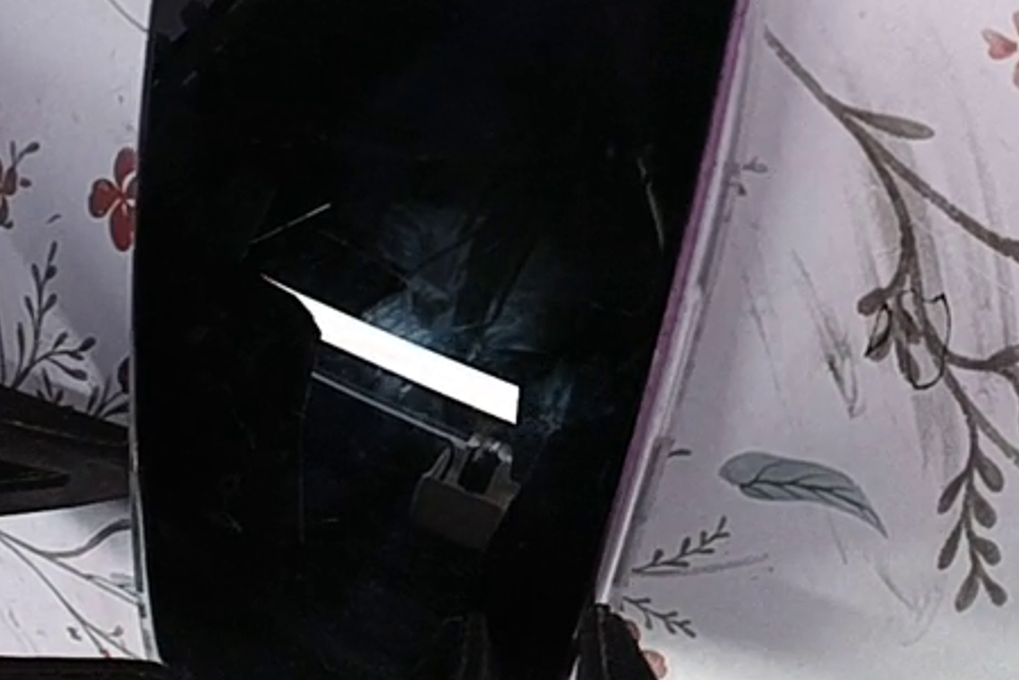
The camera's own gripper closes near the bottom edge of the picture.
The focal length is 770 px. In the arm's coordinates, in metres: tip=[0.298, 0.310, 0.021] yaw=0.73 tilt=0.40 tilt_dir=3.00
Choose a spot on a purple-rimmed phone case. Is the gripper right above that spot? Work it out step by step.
Purple-rimmed phone case: pixel (714, 123)
Spot straight below the gripper: (529, 647)
Error right in the image: about 0.022 m
Error up in the image: about 0.066 m
Image right, in the arm's axes = (cos(yaw), sin(yaw)) = (cos(0.73), sin(0.73)) = (0.745, 0.667)
Image up, in the arm's axes = (-sin(yaw), cos(yaw)) = (-0.667, 0.745)
Move = error right * image right + error up * image up = 0.022 * (0.745, 0.667) + 0.066 * (-0.667, 0.745) = (-0.028, 0.064) m
Goal = tip + move = (0.298, 0.310) + (-0.028, 0.064) = (0.270, 0.374) m
Distance to move = sqrt((-0.028)^2 + 0.064^2) = 0.070 m
Lined up (within 0.02 m)? 0.070 >= 0.02, so no
